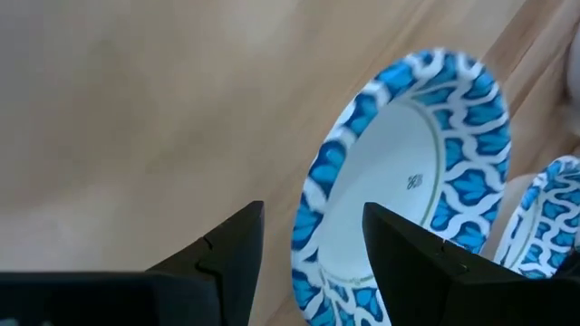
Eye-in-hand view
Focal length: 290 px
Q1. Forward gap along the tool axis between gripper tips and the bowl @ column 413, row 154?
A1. 0.104 metres

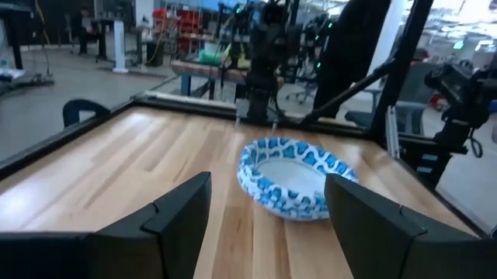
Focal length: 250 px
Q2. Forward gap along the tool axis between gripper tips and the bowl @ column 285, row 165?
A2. 0.313 metres

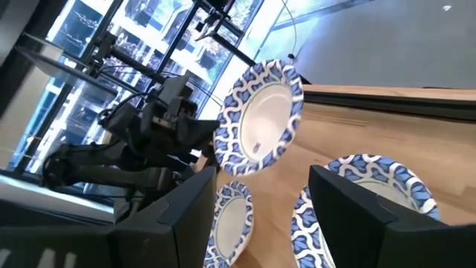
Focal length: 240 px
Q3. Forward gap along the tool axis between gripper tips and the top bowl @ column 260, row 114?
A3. 0.295 metres

